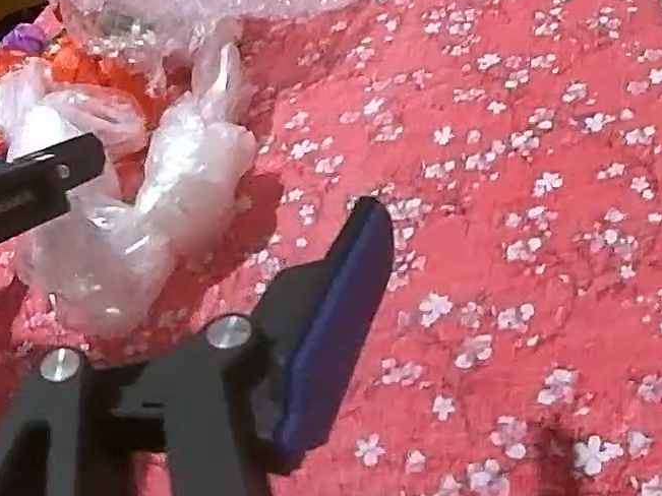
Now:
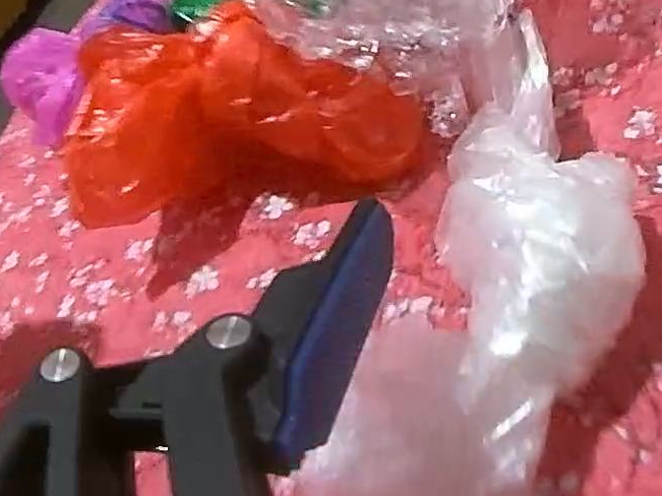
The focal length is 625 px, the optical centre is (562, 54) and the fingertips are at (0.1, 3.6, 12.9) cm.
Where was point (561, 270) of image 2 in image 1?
[176, 170]
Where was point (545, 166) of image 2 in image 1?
[197, 122]
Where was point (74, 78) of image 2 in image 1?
out of view
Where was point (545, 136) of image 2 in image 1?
[215, 113]
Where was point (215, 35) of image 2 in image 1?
[56, 53]
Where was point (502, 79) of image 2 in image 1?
[200, 82]
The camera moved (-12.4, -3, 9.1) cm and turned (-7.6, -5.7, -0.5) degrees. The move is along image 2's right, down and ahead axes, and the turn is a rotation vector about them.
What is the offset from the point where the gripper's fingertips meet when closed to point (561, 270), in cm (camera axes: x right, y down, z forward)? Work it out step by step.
Match in image 1: (176, 170)
Lens distortion: too large to triangulate
Depth ≈ 12.4 cm
Right of the camera ≈ 0.0 cm
Down from the camera ≈ 4.5 cm
From the fingertips = (right, down, depth) - fingertips = (0.0, 4.5, 12.4) - (0.1, 3.6, 12.9) = (-0.1, 0.9, -0.5) cm
Is that point where the fingertips would close? yes
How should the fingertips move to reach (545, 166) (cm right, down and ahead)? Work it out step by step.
Match in image 1: (197, 122)
Lens distortion: too large to triangulate
Depth ≈ 14.8 cm
Right of the camera = (x - centre x) * depth / focal length = (545 - 562) * 14.8 / 625 = -0.4 cm
Down from the camera = (y - centre y) * depth / focal length = (166 - 54) * 14.8 / 625 = 2.7 cm
From the fingertips = (right, down, depth) - fingertips = (-0.4, 2.7, 14.8) - (0.1, 3.6, 12.9) = (-0.5, -0.9, 1.9) cm
Is that point where the fingertips would close? no
